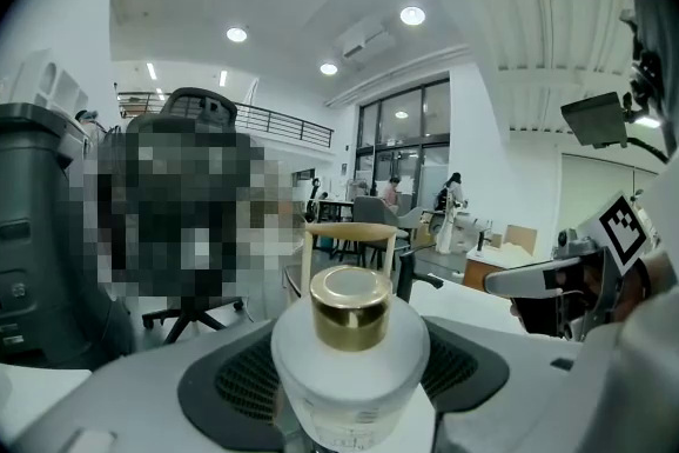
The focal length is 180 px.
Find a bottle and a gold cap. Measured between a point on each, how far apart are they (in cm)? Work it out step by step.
Bottle: pixel (350, 347), depth ≈ 5.7 cm
Gold cap: pixel (348, 297), depth ≈ 5.5 cm
Offset across the image ≈ 2.0 cm
Depth offset = 5.7 - 5.5 = 0.2 cm
Total distance = √(offset across the image² + depth offset²) = √(2.0² + 0.2²) = 2.0 cm
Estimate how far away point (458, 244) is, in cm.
315.9
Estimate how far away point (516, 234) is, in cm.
269.3
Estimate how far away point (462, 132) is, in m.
3.20
